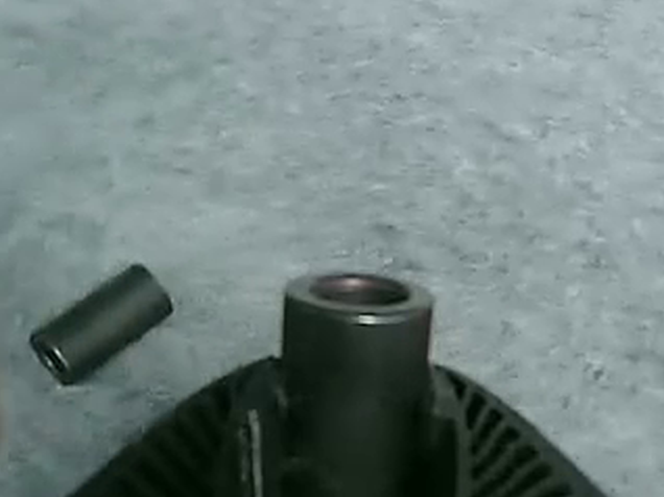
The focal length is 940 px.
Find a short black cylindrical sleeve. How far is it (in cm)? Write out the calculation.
Position in the image: (347, 429)
Opposite edges: (281, 421), (431, 438)
Span in the image = √((431 - 281)² + (438 - 421)²) = 151 px
Real span ≈ 1.9 cm
Depth = focal length × real span / span in the image = 940 × 1.9 / 151 = 11.8 cm
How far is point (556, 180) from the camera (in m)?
0.315
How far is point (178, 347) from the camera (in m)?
0.257
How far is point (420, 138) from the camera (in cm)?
33.1
